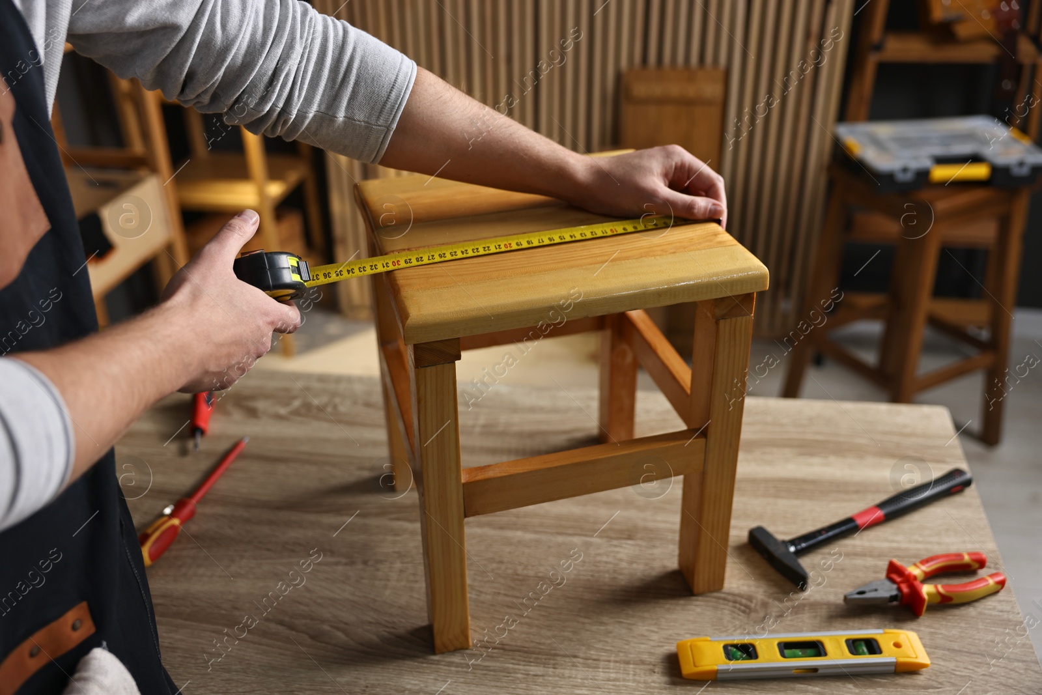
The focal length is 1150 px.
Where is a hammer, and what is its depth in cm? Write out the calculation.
Position in the image: (852, 524)
Edge pixels: (766, 559), (970, 476)
Size in pixels = √((970 - 766)² + (559 - 476)²) = 220 px
Physical size ≈ 22.1 cm
Distance = focal length × physical size / size in pixels = 1150 × 22.1 / 220 = 115.5 cm
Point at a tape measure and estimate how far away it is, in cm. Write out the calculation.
Position in the image: (305, 277)
Edge pixels: (239, 277), (689, 221)
Size in pixels = √((689 - 239)² + (277 - 221)²) = 453 px
Physical size ≈ 38.2 cm
Distance = focal length × physical size / size in pixels = 1150 × 38.2 / 453 = 97.0 cm
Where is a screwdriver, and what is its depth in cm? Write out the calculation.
Position in the image: (182, 510)
Edge pixels: (143, 554), (248, 437)
Size in pixels = √((248 - 143)² + (554 - 437)²) = 157 px
Physical size ≈ 15.9 cm
Distance = focal length × physical size / size in pixels = 1150 × 15.9 / 157 = 116.5 cm
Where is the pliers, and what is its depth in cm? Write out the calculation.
Position in the image: (929, 592)
Edge pixels: (843, 596), (1001, 573)
Size in pixels = √((1001 - 843)² + (596 - 573)²) = 160 px
Physical size ≈ 14.8 cm
Distance = focal length × physical size / size in pixels = 1150 × 14.8 / 160 = 106.4 cm
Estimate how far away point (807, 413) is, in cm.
134.8
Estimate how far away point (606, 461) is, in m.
1.001
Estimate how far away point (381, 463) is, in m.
1.289
